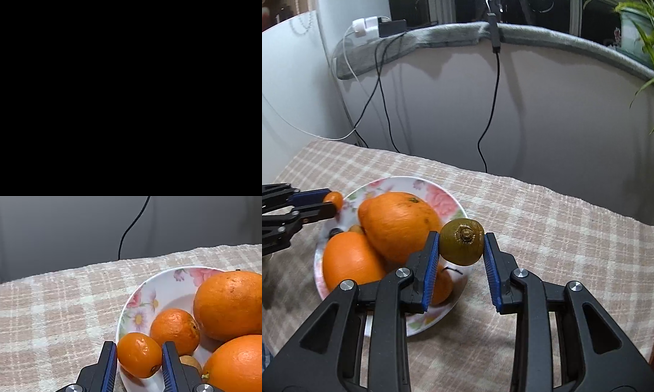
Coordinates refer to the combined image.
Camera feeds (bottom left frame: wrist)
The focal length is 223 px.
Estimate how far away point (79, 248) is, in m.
0.39
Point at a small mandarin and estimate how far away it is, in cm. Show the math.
Pixel: (139, 355)
Edge pixels: (121, 337), (156, 371)
Size in the image = √((156 - 121)² + (371 - 337)²) = 49 px
Actual size ≈ 2.7 cm
Depth = focal length · actual size / size in the image = 223 · 2.7 / 49 = 12.3 cm
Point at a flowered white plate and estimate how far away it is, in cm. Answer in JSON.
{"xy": [144, 300], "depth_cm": 18.2}
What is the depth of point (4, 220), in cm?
29.4
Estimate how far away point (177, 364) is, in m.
0.10
